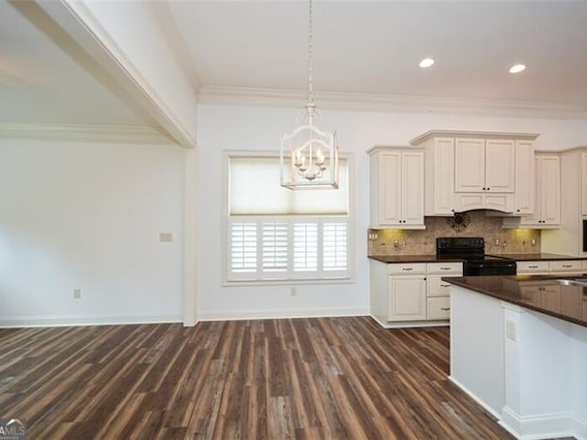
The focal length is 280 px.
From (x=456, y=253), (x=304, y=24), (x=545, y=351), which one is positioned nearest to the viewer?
(x=545, y=351)

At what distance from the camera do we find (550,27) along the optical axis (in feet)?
9.49

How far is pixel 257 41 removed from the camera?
10.3ft

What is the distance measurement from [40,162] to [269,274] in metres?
3.77

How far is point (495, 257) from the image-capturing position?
13.8 feet

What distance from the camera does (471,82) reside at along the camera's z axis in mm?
4052

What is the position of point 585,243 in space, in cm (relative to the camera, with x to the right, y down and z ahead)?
(438, 35, 424)

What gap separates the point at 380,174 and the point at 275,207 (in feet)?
5.53

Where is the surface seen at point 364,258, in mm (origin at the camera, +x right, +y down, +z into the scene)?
(1142, 625, 4543)

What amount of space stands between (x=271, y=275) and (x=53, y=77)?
137 inches

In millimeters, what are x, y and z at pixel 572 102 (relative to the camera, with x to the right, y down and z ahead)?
(4669, -1967, 4732)

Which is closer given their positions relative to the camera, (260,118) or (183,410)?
(183,410)

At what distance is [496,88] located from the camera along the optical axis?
13.9 feet

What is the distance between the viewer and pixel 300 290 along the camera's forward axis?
14.5 ft

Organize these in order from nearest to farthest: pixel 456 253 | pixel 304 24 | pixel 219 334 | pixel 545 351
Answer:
pixel 545 351 → pixel 304 24 → pixel 219 334 → pixel 456 253

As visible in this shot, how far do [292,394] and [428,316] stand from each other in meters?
2.47

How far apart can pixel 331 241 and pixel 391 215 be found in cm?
99

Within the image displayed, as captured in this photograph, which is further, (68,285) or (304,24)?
(68,285)

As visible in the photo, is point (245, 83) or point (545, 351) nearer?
point (545, 351)

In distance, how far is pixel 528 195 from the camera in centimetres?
427

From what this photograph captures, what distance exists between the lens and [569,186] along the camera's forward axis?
4.34 m

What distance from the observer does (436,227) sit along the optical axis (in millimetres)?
4579

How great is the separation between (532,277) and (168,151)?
4813mm
